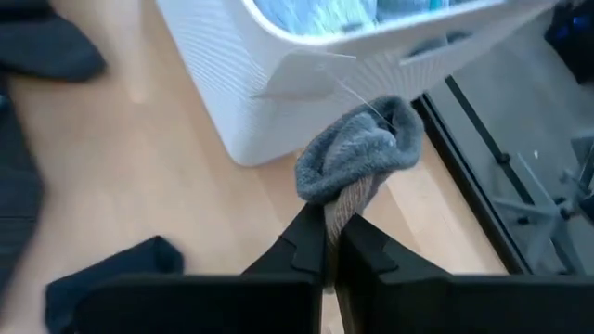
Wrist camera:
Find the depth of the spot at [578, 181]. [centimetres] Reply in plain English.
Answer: I'd estimate 111.6 cm.
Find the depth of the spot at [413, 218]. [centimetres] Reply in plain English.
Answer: I'd estimate 36.4 cm.
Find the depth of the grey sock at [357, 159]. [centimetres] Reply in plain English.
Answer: I'd estimate 9.2 cm.
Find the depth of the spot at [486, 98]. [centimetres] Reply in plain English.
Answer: I'd estimate 187.4 cm.
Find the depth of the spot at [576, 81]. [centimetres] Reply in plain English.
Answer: I'd estimate 222.2 cm.
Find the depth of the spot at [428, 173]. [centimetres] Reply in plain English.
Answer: I'd estimate 39.5 cm.
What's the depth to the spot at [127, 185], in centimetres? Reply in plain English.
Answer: It's about 28.7 cm away.
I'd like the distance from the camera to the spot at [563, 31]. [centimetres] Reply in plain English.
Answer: I'd estimate 220.6 cm.
